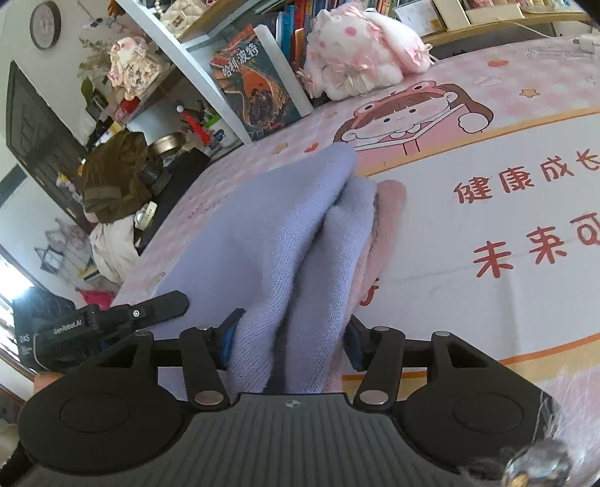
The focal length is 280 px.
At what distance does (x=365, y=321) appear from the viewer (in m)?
0.158

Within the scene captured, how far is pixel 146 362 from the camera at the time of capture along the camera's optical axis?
0.217 feet

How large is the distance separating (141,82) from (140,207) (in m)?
0.343

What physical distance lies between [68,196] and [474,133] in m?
2.558

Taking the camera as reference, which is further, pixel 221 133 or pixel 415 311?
pixel 221 133

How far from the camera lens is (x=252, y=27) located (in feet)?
1.351

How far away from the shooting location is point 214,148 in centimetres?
76.2

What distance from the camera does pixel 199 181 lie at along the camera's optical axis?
69.3cm

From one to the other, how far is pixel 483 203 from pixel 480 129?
0.344 feet

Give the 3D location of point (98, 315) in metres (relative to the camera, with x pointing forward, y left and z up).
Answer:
(0.150, 0.128, -0.043)

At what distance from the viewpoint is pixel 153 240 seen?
1.934ft

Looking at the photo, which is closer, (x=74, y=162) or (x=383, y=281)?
(x=383, y=281)

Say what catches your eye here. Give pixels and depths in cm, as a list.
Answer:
- leaning book [255, 97]: 52.8 cm
- printed mat [506, 224]: 13.4 cm

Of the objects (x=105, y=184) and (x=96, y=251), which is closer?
(x=105, y=184)

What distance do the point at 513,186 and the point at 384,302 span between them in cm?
12.4

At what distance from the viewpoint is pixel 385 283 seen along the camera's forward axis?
16.7cm

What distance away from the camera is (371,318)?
0.516ft

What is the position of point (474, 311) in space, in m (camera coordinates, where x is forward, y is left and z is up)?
(0.119, -0.094, -0.031)
